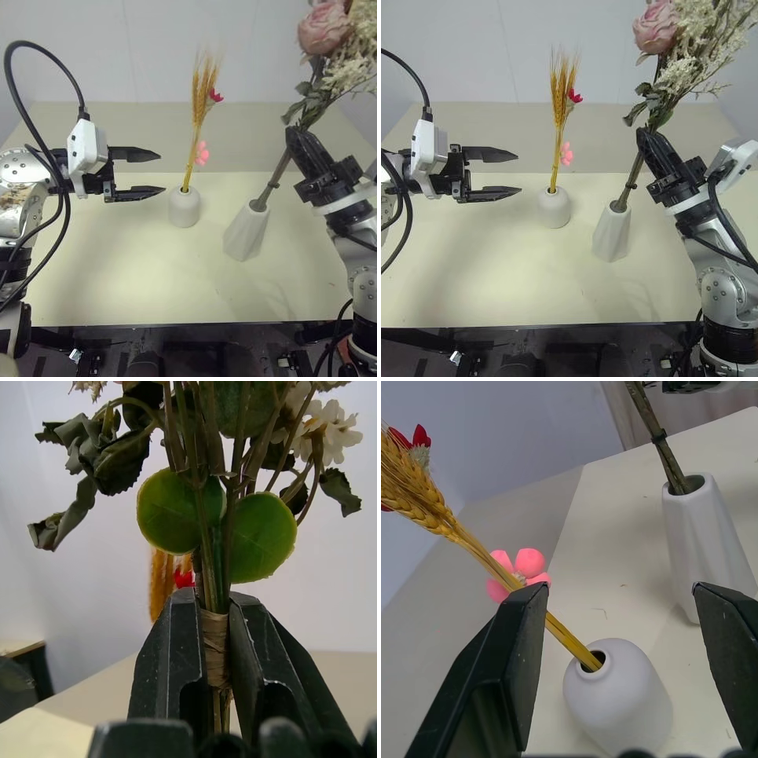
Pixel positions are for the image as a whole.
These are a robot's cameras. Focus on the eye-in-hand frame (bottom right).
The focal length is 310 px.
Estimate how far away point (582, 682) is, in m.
0.22
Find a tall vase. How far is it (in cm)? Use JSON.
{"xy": [704, 541], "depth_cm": 26.2}
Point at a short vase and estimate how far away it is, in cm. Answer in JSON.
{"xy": [616, 695], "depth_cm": 21.7}
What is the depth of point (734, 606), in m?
0.08
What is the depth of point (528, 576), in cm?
21.1
